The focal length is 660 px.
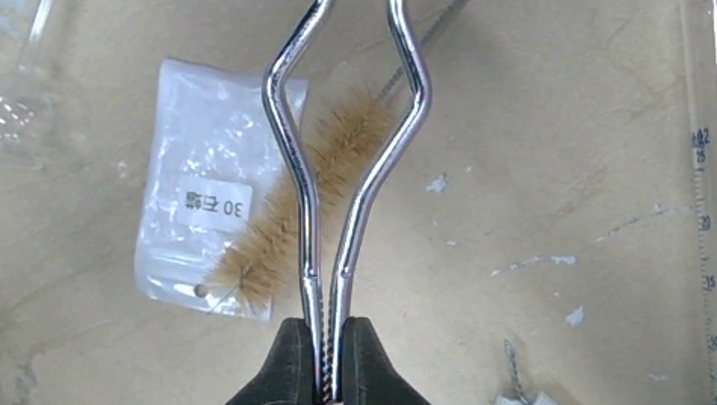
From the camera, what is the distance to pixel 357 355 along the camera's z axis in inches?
4.44

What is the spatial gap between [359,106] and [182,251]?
0.300 feet

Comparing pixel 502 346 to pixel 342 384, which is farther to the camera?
pixel 502 346

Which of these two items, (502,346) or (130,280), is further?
(130,280)

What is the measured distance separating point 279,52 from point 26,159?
0.119 metres

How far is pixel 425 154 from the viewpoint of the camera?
0.251 metres

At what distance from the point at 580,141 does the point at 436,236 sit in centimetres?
6.2

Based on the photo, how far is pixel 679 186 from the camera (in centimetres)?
23.8

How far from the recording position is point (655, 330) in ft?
0.788

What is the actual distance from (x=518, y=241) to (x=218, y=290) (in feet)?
0.390

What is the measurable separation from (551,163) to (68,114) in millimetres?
194

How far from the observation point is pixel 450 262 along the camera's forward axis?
25.1 centimetres

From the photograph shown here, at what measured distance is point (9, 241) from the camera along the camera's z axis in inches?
11.02

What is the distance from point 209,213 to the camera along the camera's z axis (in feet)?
0.856

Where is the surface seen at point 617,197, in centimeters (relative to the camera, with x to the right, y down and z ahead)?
(9.3, -0.2, 24.1)

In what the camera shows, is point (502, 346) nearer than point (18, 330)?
Yes

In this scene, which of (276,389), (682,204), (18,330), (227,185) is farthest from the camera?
(18,330)

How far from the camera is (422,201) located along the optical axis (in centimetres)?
25.2

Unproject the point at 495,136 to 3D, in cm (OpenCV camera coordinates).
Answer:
(5.0, -2.4, 24.7)

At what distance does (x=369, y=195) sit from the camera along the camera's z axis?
0.168 meters

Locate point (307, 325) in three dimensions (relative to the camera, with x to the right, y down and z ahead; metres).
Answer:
(-0.011, 0.026, 0.134)

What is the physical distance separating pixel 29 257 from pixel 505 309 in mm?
202

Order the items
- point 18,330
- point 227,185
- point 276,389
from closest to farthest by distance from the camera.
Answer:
point 276,389
point 227,185
point 18,330
